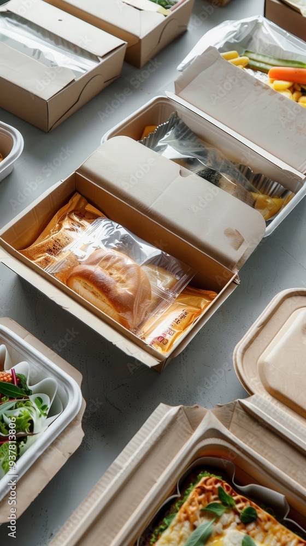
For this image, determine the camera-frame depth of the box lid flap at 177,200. That's 26.7 inches.
